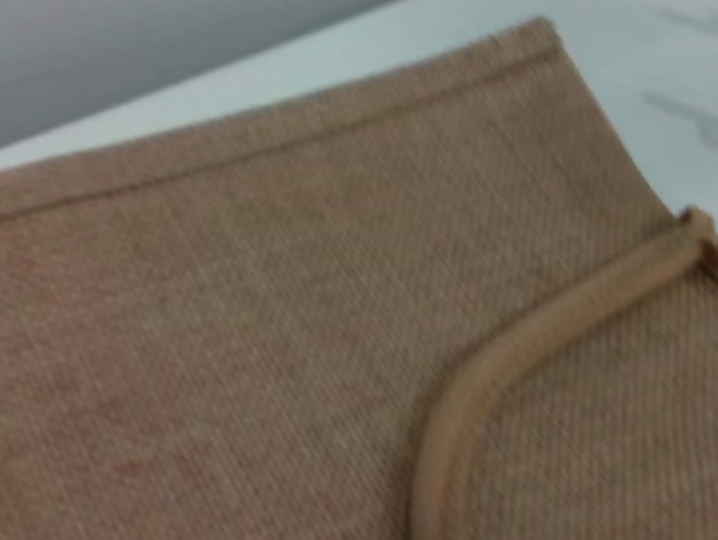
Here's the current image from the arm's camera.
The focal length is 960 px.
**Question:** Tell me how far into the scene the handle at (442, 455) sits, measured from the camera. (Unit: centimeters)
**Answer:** 20.2 cm

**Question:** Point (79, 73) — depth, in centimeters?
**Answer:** 32.8 cm

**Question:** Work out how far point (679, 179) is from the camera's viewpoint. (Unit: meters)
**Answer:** 0.317 m

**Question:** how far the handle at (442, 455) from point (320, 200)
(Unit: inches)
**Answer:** 2.8 in

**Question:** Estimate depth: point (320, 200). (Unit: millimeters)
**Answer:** 238 mm

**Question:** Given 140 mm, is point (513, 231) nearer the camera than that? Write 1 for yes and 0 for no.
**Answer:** 0

